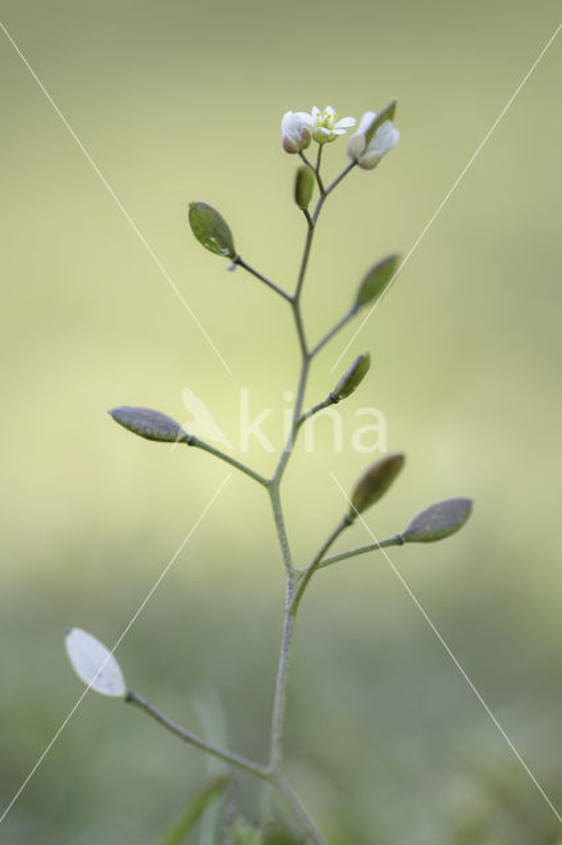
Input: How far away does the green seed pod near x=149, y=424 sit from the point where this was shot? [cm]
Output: Somewhere near 9.2 centimetres.
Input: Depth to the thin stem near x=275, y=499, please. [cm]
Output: Depth: 9.3 centimetres.
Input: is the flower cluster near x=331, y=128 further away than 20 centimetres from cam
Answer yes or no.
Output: no
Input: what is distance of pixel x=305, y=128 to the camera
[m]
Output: I'd say 0.098 metres.
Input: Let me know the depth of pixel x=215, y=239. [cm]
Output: Maybe 9.5 centimetres.
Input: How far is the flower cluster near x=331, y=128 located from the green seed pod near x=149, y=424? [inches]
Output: Straight line: 1.2 inches.
